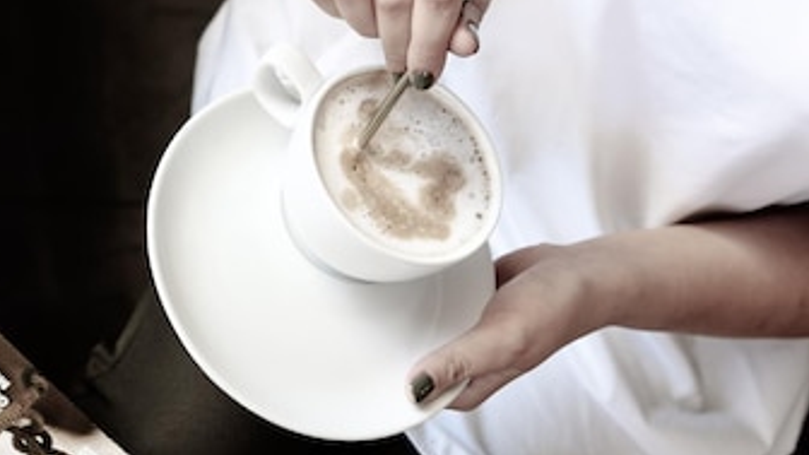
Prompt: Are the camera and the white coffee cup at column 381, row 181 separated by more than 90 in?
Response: nope

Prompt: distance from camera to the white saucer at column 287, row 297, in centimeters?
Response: 93.9 cm

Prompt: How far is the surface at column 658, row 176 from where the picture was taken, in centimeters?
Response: 100.6 cm

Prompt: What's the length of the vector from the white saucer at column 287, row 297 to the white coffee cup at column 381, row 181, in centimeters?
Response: 7.8 cm

